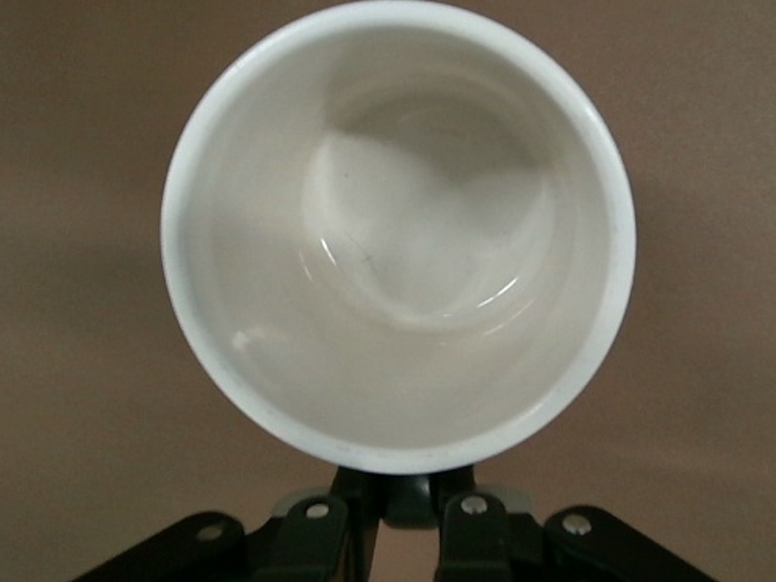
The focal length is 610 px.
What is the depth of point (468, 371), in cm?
16.4
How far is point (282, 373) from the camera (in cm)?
13.9
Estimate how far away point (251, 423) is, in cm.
21.1
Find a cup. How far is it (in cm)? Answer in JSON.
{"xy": [401, 219], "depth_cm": 19.8}
